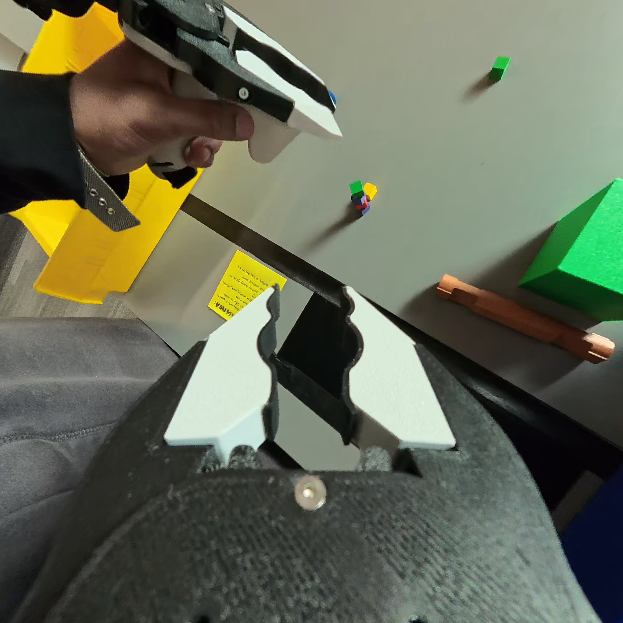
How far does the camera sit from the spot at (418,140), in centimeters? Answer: ~25.3 centimetres.
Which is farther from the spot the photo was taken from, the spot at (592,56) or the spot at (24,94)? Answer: The spot at (592,56).
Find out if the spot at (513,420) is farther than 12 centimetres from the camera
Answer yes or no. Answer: Yes.
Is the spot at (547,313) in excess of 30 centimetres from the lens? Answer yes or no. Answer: No.
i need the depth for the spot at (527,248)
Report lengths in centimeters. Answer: ~21.7 centimetres.
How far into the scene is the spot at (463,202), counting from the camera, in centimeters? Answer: ~23.6 centimetres.
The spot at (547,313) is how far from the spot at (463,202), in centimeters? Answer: ~11.6 centimetres.
